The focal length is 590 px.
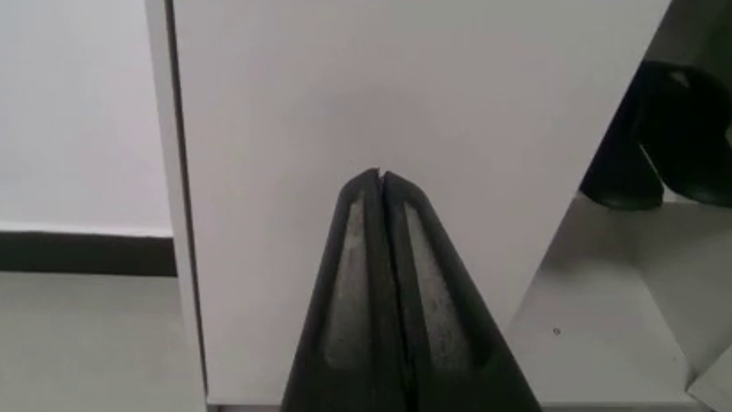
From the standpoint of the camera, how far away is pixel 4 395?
1.940 ft

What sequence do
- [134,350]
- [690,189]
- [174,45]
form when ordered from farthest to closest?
[134,350] → [690,189] → [174,45]

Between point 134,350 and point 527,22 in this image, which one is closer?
point 527,22

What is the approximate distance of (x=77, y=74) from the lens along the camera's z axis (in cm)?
54.4

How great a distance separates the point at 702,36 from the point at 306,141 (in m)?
0.484

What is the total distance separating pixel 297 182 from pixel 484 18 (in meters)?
0.124

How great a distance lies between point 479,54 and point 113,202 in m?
0.512

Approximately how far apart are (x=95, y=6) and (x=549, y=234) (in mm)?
422

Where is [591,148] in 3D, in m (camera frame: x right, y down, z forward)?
(0.122, -0.031, 0.325)

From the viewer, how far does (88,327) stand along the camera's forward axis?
0.662 metres

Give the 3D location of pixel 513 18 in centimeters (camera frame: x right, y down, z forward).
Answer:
(6.5, -8.3, 26.6)

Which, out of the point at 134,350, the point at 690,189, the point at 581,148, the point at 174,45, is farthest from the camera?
the point at 134,350

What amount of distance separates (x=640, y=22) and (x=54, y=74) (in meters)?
0.501

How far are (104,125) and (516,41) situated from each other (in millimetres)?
458

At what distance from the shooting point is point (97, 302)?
0.688m

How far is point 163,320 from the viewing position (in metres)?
0.684

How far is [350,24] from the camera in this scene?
25.6 centimetres

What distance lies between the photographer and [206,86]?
26.5 centimetres

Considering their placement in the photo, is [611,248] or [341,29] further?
[611,248]

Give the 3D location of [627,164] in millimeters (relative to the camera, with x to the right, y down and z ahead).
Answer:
(197, -31, 454)

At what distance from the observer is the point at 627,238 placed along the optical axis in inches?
27.94

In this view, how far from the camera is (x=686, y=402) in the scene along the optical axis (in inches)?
21.97

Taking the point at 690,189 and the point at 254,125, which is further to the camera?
the point at 690,189
